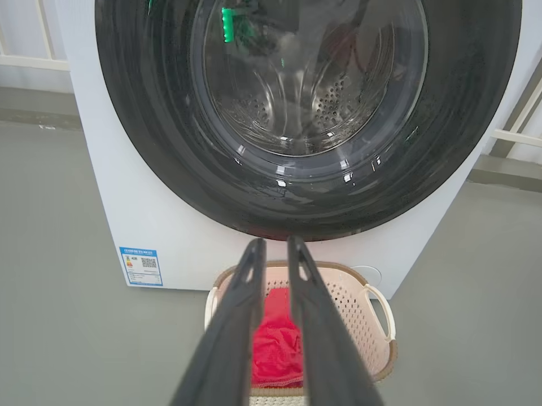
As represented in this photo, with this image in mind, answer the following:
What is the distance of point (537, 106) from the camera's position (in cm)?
103.4

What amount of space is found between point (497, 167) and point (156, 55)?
139.5 cm

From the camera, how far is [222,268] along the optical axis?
540 mm

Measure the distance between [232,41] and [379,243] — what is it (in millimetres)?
409

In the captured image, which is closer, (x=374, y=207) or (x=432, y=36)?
(x=432, y=36)

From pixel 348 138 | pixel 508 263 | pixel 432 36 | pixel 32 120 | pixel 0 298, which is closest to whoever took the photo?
pixel 432 36

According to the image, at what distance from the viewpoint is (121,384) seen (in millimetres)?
444

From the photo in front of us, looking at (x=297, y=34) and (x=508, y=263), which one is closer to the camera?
(x=297, y=34)

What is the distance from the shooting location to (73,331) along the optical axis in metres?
0.501

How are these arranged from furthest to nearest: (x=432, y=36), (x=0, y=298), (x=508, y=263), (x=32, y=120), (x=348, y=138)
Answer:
(x=32, y=120), (x=508, y=263), (x=0, y=298), (x=348, y=138), (x=432, y=36)

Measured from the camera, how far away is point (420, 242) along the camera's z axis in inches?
19.88

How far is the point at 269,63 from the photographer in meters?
0.346

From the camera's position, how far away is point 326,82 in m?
0.359

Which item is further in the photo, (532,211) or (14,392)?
(532,211)

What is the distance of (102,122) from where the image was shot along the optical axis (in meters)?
0.359

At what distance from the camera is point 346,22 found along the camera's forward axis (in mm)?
310

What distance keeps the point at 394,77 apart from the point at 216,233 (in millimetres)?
360

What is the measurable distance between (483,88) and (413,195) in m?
0.159

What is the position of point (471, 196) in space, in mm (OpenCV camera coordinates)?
(805, -25, 1054)

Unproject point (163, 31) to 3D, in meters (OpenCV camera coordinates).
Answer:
(-0.114, -0.183, 0.289)

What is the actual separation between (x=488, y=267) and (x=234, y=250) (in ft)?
2.363

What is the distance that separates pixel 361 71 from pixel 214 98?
0.196 m

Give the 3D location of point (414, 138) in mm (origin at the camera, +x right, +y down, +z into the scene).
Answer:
(191, -85, 353)
